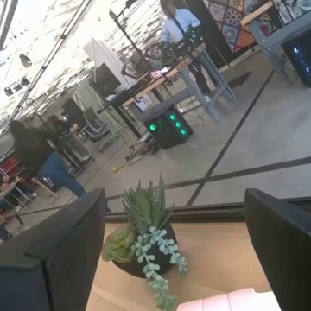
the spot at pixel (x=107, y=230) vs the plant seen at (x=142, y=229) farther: The spot at pixel (x=107, y=230)
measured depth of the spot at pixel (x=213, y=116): 3.54 m
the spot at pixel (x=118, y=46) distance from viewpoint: 3.95 m
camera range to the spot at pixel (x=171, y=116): 3.56 m
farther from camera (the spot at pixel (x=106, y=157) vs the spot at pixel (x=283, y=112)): The spot at pixel (x=106, y=157)
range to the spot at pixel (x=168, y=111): 3.55 m
